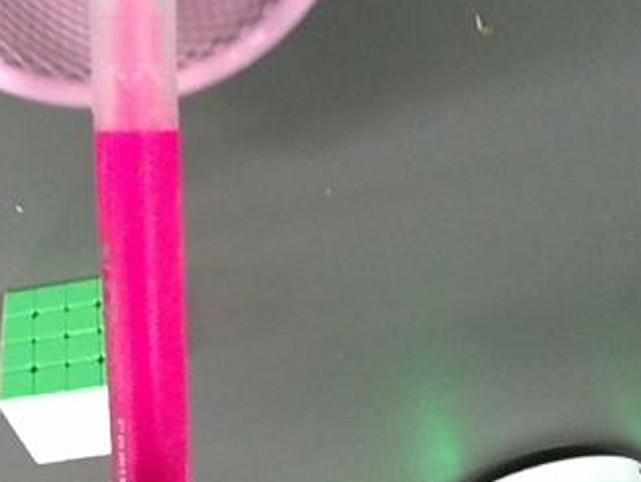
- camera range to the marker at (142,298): 0.13 m
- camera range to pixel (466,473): 0.59 m
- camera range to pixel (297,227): 0.34 m
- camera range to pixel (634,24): 0.29 m
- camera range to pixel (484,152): 0.33 m
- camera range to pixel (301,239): 0.35 m
